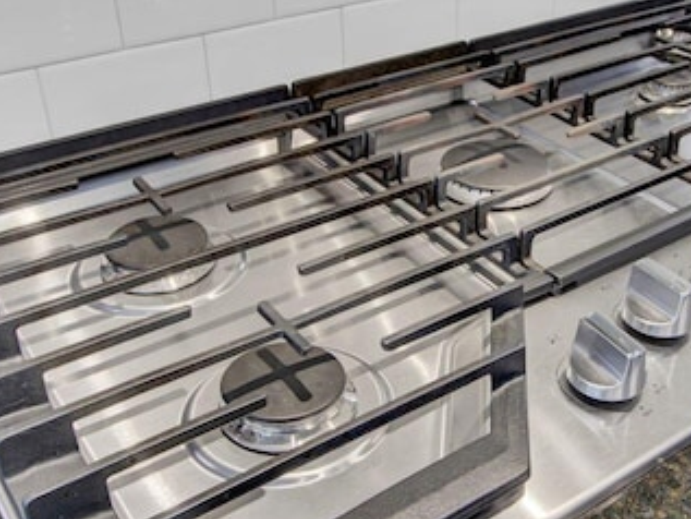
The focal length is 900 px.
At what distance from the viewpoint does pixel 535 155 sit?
34.9 inches

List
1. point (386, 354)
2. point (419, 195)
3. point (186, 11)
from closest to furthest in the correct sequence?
point (386, 354) < point (419, 195) < point (186, 11)

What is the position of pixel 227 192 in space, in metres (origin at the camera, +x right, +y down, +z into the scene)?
(-0.11, -0.07, 0.91)

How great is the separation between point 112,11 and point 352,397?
50 centimetres

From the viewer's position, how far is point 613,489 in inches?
21.5

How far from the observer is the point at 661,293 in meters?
0.64

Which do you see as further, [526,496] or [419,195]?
[419,195]

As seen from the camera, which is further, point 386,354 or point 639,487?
point 386,354

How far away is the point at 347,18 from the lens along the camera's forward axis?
1030 millimetres

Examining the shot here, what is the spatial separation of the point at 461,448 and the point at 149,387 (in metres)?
0.19

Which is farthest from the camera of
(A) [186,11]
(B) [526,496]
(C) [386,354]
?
(A) [186,11]

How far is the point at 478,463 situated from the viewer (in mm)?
539

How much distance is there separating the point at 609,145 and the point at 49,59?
554mm

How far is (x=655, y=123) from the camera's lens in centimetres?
97

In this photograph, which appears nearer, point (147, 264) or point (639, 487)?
point (639, 487)

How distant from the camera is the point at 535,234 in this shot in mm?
710

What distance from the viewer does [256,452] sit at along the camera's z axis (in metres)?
0.59

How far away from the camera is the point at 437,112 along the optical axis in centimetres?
103

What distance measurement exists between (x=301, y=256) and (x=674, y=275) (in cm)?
32

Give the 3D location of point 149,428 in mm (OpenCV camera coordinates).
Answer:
(-129, 113, 630)

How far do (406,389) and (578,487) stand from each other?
147 mm

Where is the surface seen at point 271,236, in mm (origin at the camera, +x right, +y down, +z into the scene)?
(-56, -18, 711)

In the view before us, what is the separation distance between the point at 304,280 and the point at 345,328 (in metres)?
0.08
